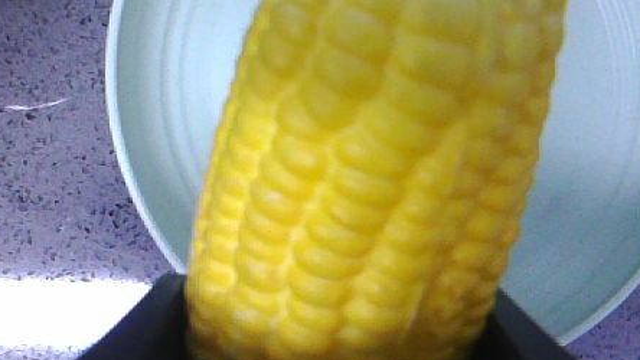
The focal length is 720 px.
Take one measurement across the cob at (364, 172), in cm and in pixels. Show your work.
True size ≈ 4.2 cm
Edge pixels: (216, 136), (523, 211)
Apparent size = √((523 − 216)² + (211 − 136)²) = 316 px
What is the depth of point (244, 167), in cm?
9.1
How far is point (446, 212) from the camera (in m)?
0.087
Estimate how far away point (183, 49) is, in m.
0.241
